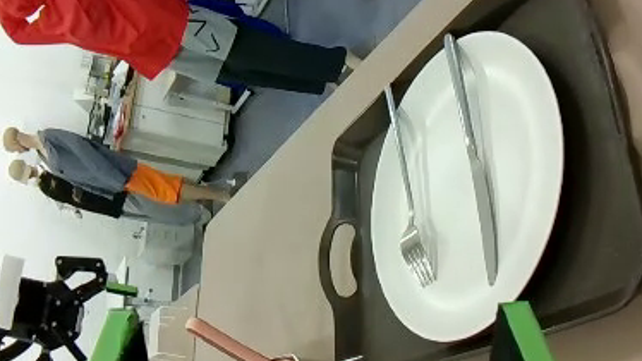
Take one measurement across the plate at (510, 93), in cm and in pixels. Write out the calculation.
True span ~ 25.4 cm
Opposite edges: (433, 338), (501, 33)
Apparent span = sqrt((501 - 433)**2 + (338 - 33)**2) = 312 px
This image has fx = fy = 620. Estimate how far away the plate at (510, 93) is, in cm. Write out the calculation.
Depth = focal length * true span / apparent span = 620 * 25.4 / 312 = 50.5 cm
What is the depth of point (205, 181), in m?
5.232
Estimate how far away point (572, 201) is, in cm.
40.8
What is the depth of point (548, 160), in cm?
41.0
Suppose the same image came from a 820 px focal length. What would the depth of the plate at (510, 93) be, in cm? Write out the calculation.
Depth = focal length * true span / apparent span = 820 * 25.4 / 312 = 66.8 cm
